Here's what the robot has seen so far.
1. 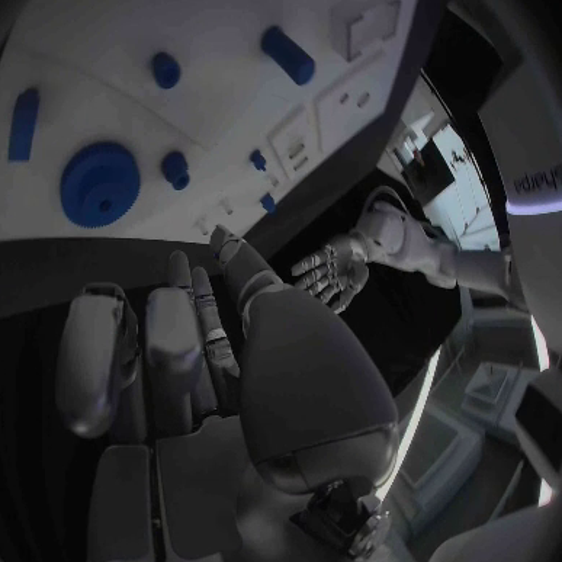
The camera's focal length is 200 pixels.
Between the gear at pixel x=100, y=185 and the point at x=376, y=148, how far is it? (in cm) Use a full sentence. In the real scene, the point at x=376, y=148 and the gear at pixel x=100, y=185 are separated by 61.1 cm, point to point.
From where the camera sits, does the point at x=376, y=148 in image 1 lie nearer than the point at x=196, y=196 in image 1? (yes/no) no
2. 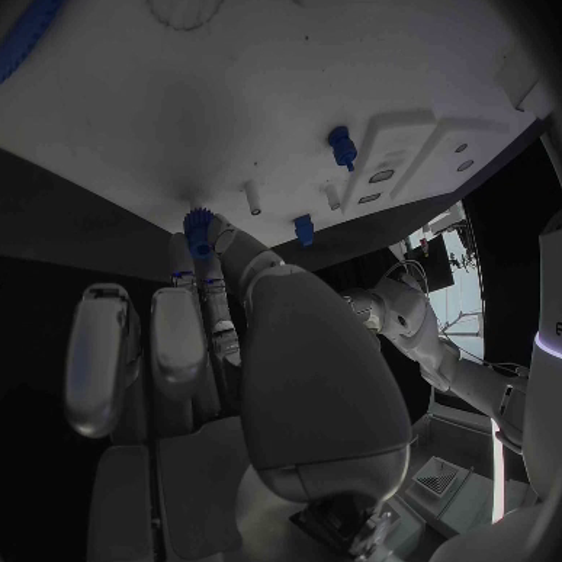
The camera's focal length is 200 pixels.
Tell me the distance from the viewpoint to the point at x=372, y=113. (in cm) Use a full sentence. The point at x=372, y=113 sits 9.6 cm from the camera.
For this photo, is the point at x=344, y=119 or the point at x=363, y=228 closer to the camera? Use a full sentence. Of the point at x=344, y=119 and the point at x=363, y=228, the lower depth value goes to the point at x=344, y=119.
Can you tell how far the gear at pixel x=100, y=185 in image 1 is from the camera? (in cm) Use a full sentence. The z-distance from the camera to the gear at pixel x=100, y=185 in image 1 is 8.4 cm.
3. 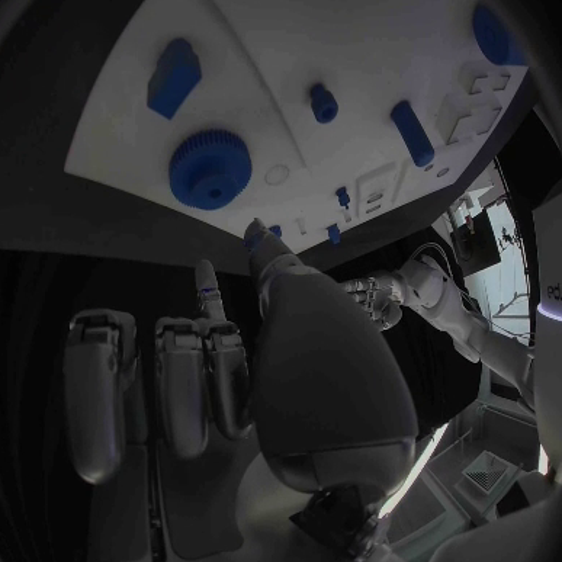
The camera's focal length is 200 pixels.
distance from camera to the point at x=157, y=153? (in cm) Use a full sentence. The point at x=157, y=153 is at a depth of 9.8 cm.
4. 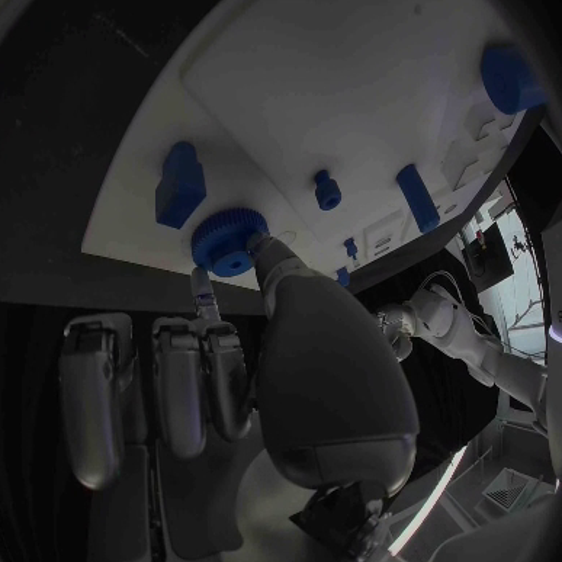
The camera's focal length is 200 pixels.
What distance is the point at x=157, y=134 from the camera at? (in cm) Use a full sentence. The depth of the point at x=157, y=134 is 6.3 cm.
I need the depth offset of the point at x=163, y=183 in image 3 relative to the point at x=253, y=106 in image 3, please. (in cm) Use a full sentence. The point at x=163, y=183 in image 3 is more remote from the camera than the point at x=253, y=106 in image 3 by 2.0 cm.
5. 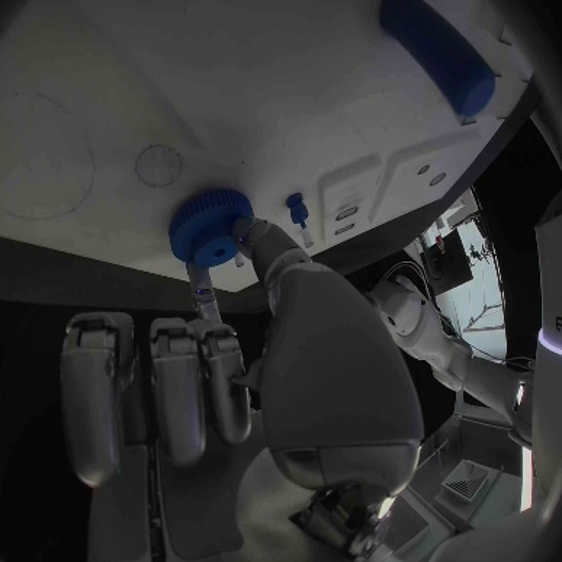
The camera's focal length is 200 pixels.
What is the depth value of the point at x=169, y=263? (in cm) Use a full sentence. The point at x=169, y=263 appears at a camera distance of 15.4 cm.
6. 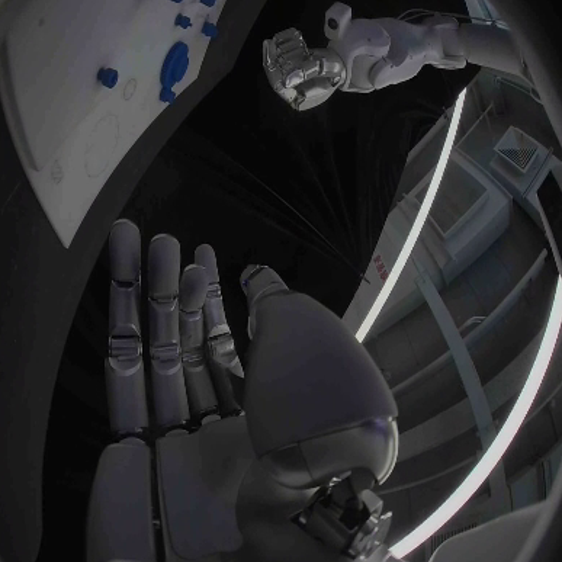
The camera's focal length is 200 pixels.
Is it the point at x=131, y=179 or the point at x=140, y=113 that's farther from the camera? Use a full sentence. Of the point at x=131, y=179 and the point at x=140, y=113, the one sitting further away is the point at x=131, y=179.
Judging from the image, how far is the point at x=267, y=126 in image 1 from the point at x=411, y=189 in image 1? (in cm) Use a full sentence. The Euclidean distance from the point at x=267, y=126 in image 1 to the point at x=411, y=189 in image 1 measures 180.4 cm.
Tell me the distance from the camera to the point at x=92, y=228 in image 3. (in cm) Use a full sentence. The estimated depth of the point at x=92, y=228 in image 3 from the camera is 12.2 cm.
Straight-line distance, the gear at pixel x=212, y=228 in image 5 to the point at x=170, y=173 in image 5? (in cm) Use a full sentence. A string stretched from the gear at pixel x=212, y=228 in image 5 to the point at x=170, y=173 in image 5 would measure 3.9 cm.
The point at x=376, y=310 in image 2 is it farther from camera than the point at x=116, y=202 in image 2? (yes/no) yes
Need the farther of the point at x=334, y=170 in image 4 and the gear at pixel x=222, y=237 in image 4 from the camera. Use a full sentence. Of the two, the point at x=334, y=170 in image 4 and the gear at pixel x=222, y=237 in image 4, the farther is the gear at pixel x=222, y=237 in image 4.
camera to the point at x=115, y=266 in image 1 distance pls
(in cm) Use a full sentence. From the lens, the point at x=115, y=266 in image 1 is about 17.7 cm away.
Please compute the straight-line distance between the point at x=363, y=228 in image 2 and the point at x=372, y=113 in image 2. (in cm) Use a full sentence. A straight line from the point at x=363, y=228 in image 2 to the point at x=372, y=113 in image 2 would be 25.9 cm long.
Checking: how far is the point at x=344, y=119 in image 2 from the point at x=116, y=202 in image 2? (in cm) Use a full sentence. From the point at x=344, y=119 in image 2 to the point at x=116, y=202 in image 2 it is 13.8 cm.
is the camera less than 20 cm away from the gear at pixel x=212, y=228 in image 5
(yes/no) yes
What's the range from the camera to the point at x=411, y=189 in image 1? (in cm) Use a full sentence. The point at x=411, y=189 in image 1 sits 146.4 cm from the camera.
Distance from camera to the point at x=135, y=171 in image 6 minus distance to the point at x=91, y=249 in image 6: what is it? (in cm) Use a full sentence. Subtracting the depth of the point at x=91, y=249 in image 6 from that of the point at x=135, y=171 in image 6 gives 6.6 cm.
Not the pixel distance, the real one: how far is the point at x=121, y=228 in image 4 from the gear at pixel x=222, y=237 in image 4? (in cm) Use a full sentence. The straight-line distance between the point at x=121, y=228 in image 4 and the gear at pixel x=222, y=237 in image 4 is 6.5 cm.
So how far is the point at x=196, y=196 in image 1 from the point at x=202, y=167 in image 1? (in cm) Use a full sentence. Taking depth into account, the point at x=196, y=196 in image 1 and the point at x=202, y=167 in image 1 are 3.6 cm apart.
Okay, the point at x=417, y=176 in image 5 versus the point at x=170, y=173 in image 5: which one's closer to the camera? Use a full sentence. Of the point at x=417, y=176 in image 5 and the point at x=170, y=173 in image 5, nearest the camera position is the point at x=170, y=173 in image 5.
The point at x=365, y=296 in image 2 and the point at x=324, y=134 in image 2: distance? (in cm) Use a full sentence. The vector from the point at x=365, y=296 in image 2 to the point at x=324, y=134 in image 2 has a length of 25.0 cm.
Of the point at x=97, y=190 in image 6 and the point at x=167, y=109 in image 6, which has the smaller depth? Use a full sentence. In the comparison between the point at x=97, y=190 in image 6 and the point at x=167, y=109 in image 6, the closer to the camera is the point at x=97, y=190 in image 6.
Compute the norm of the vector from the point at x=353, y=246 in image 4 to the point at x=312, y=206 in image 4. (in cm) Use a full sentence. Measured point to point, the point at x=353, y=246 in image 4 and the point at x=312, y=206 in image 4 are 12.6 cm apart.
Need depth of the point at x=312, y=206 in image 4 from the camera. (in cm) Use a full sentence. Measured from the camera, the point at x=312, y=206 in image 4 is 12.6 cm away.
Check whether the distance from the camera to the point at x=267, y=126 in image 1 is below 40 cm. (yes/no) yes
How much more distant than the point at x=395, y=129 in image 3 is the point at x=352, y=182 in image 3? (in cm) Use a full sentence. The distance from the camera to the point at x=352, y=182 in image 3 exceeds that to the point at x=395, y=129 in image 3 by 9.1 cm.
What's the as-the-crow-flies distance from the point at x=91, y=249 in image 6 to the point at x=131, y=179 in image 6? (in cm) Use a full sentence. distance from the point at x=91, y=249 in image 6 to the point at x=131, y=179 in image 6 is roughly 12.6 cm
